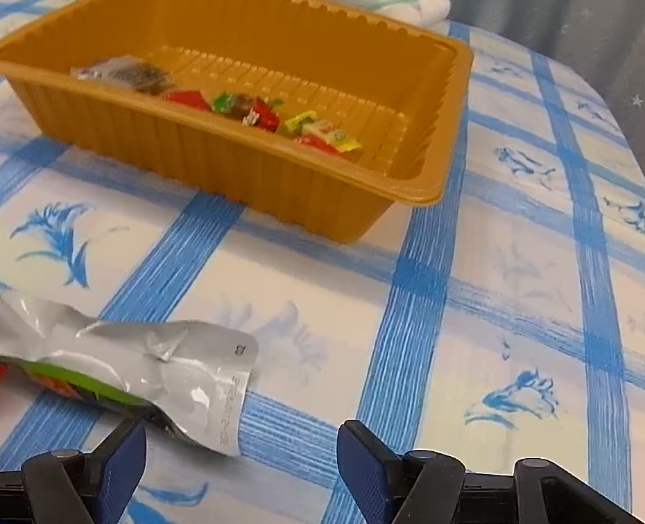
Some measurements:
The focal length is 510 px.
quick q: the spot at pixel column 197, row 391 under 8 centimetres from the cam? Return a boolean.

False

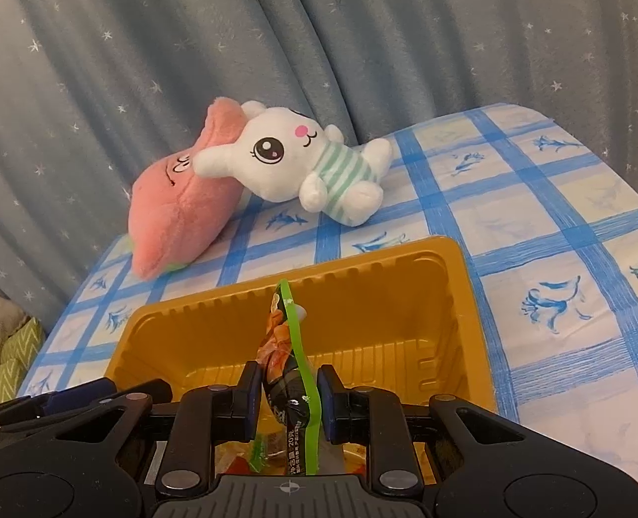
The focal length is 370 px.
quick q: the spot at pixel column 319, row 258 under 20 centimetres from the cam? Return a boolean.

False

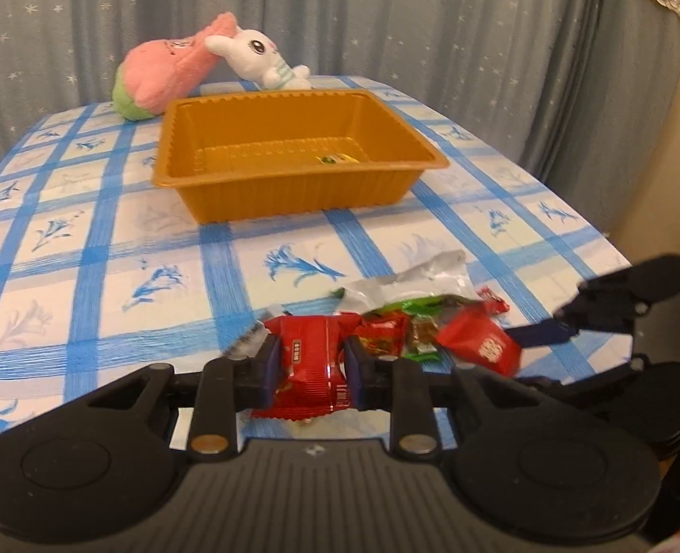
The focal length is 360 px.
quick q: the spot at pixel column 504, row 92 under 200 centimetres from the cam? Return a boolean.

True

